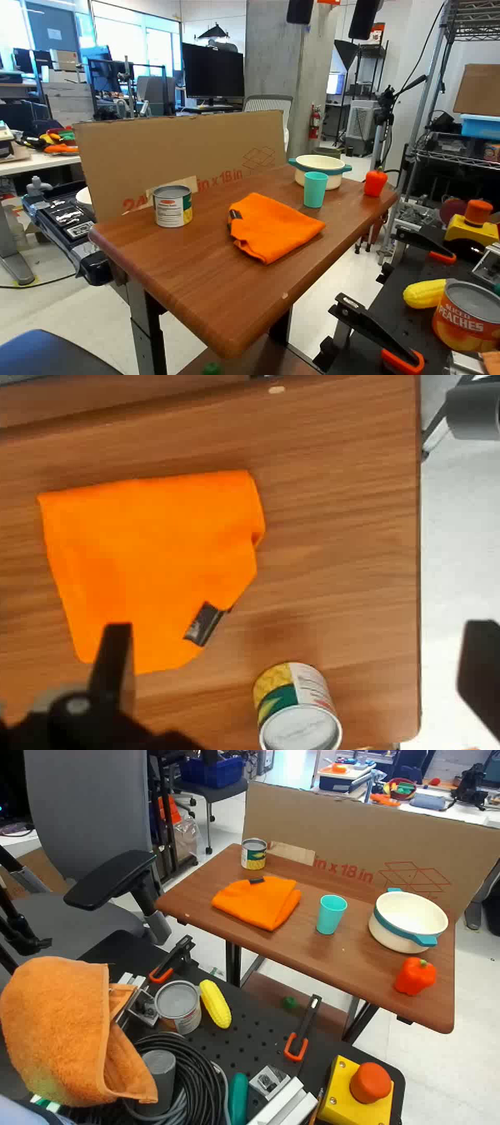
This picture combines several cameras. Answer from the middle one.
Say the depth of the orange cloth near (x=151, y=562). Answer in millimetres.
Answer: 456 mm, roughly.
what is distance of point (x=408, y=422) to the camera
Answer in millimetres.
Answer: Estimated at 439 mm.
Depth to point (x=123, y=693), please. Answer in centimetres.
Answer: 12.3 cm from the camera.
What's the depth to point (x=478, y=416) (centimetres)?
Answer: Somewhere near 66.2 cm.
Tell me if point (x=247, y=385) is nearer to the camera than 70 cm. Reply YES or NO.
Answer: YES.
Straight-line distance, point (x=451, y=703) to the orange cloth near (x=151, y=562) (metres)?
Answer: I'd say 1.320 m.
